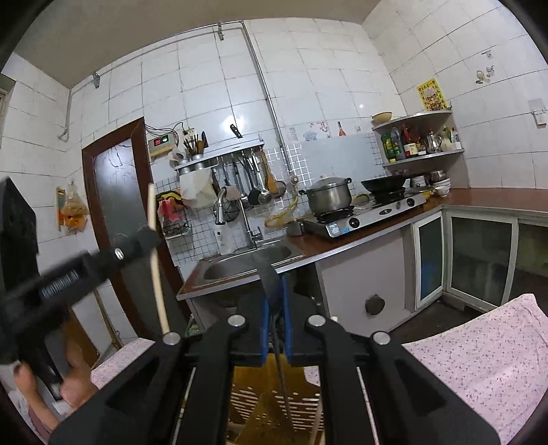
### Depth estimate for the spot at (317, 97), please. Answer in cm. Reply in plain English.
The spot at (317, 97) sits 139 centimeters from the camera.

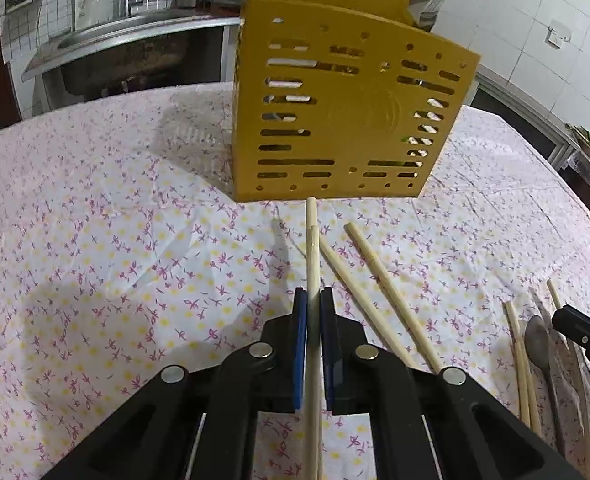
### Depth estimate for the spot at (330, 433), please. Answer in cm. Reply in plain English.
The spot at (330, 433) sits 11 centimeters from the camera.

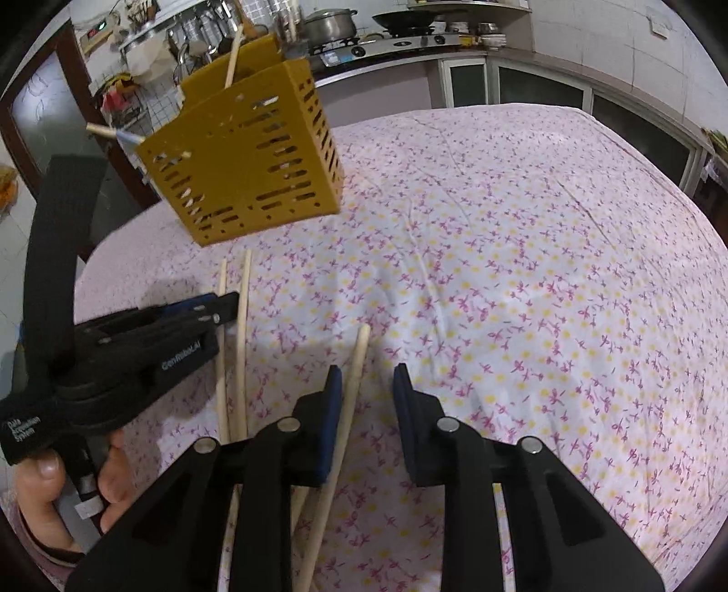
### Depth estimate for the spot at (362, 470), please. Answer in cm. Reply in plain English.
The spot at (362, 470) sits 11 centimeters from the camera.

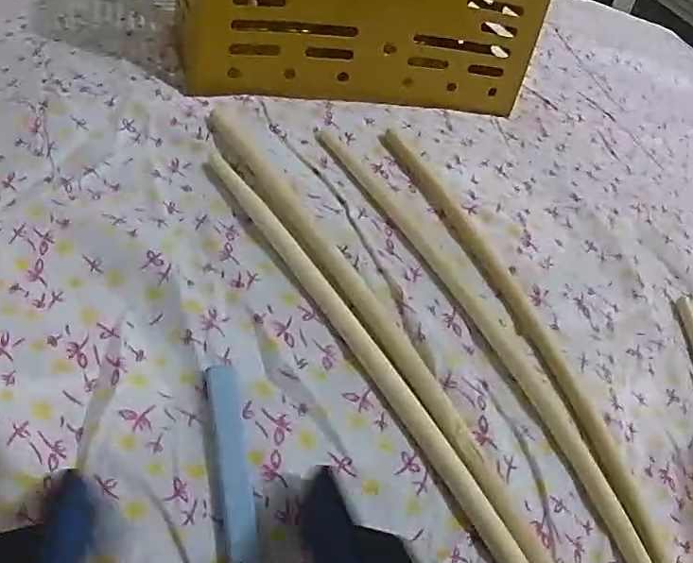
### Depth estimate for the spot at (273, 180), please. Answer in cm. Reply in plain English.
The spot at (273, 180) sits 18 centimeters from the camera.

